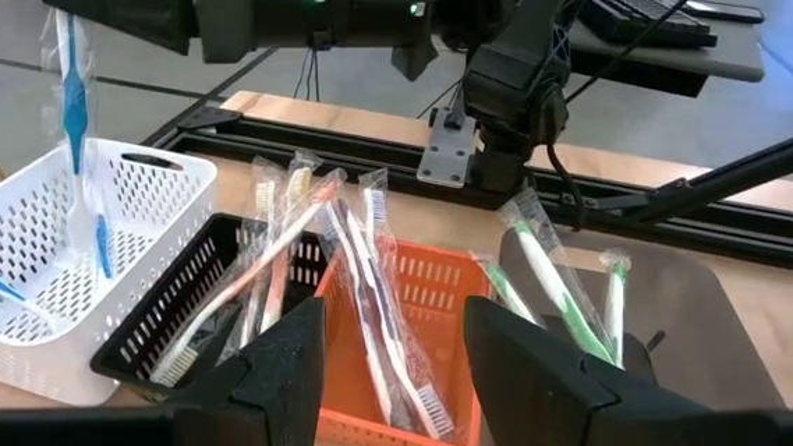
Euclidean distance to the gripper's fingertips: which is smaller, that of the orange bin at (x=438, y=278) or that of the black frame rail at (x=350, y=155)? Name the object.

The orange bin.

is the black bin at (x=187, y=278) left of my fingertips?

Yes.

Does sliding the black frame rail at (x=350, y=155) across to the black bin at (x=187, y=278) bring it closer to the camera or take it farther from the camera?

Closer.

